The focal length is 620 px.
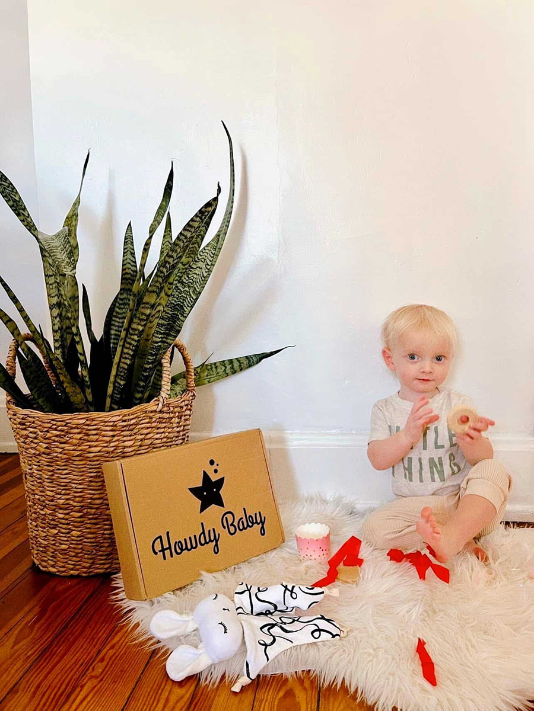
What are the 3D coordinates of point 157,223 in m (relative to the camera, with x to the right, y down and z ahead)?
(-0.25, -0.30, 1.40)

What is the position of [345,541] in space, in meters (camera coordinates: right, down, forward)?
(0.19, 0.45, 1.48)

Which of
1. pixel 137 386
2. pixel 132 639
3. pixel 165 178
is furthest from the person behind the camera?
pixel 165 178

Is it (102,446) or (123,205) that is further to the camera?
(123,205)

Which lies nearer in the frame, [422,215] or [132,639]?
[132,639]

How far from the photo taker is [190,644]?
43.3 inches

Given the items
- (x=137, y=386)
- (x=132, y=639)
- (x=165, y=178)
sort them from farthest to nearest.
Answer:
1. (x=165, y=178)
2. (x=137, y=386)
3. (x=132, y=639)

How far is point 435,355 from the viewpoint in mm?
1509

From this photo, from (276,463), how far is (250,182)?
79cm

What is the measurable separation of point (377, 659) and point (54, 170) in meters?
1.47

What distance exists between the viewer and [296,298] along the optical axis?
1.72 meters

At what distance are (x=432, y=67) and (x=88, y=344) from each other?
118 cm

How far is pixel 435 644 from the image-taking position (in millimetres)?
1049

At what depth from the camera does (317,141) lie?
1.65 meters

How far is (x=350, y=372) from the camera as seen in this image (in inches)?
67.9

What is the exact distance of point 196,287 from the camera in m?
1.47

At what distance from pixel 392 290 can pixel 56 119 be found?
1047 millimetres

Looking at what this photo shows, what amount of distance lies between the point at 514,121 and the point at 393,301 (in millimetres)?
548

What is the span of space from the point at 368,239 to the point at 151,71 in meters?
0.75

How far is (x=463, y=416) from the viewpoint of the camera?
1446mm

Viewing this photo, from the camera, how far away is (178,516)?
51.2 inches

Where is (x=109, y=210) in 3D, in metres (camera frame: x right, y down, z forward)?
(-0.44, -0.41, 1.74)

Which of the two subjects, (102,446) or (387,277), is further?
(387,277)
